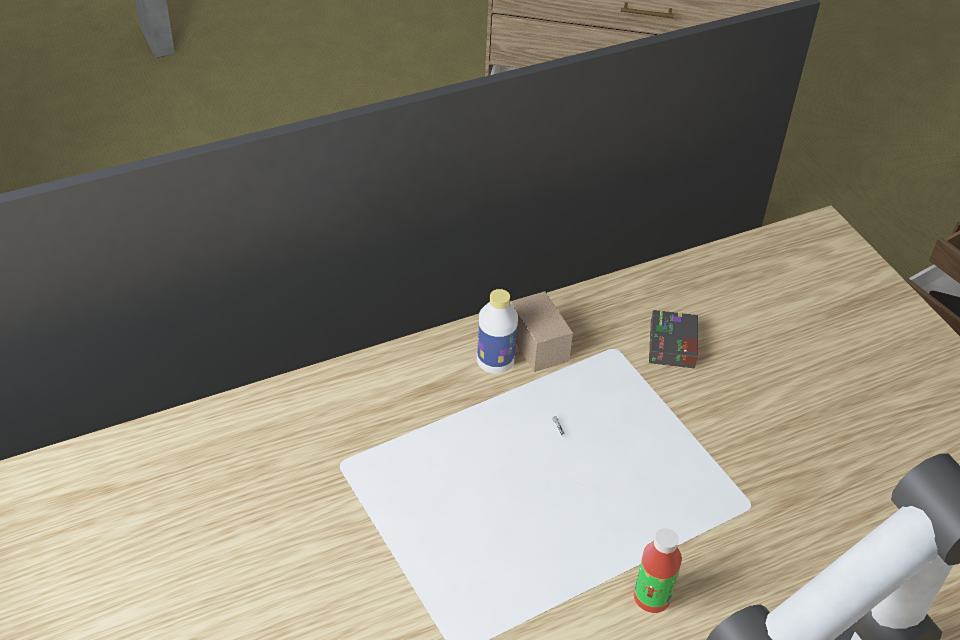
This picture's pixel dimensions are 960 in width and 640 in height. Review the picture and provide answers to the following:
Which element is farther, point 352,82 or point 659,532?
point 352,82

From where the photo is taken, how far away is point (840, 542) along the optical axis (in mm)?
1809

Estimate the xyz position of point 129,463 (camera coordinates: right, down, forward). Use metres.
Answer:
(-0.514, 0.211, 1.860)

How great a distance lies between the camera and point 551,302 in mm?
2028

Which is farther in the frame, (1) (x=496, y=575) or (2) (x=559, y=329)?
(2) (x=559, y=329)

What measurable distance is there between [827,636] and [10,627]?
1038 mm

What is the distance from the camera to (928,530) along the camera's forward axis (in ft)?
4.570

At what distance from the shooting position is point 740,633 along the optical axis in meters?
1.413

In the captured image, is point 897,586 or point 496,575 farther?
point 496,575

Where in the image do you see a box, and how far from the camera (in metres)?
(542,332), 1.981 metres

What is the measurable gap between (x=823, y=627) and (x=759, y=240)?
98.8cm

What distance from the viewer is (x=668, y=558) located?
164.0cm

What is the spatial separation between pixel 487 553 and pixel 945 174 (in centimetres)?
263.8

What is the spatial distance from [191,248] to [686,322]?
31.43 inches

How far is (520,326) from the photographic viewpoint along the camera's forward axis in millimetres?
2014

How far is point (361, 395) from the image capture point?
1968mm

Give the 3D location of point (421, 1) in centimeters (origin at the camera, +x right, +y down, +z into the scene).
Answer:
(-20.4, -111.3, 443.1)

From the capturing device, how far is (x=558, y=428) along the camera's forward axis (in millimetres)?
1927
